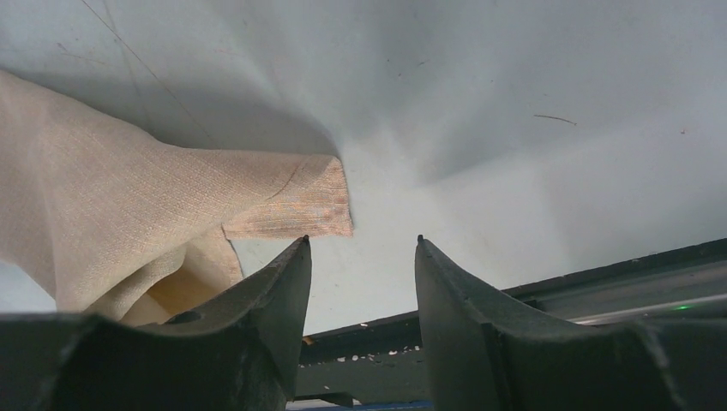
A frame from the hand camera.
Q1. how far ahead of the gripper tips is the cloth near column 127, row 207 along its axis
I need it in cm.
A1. 2.1 cm

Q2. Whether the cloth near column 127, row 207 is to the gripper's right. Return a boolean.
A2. False

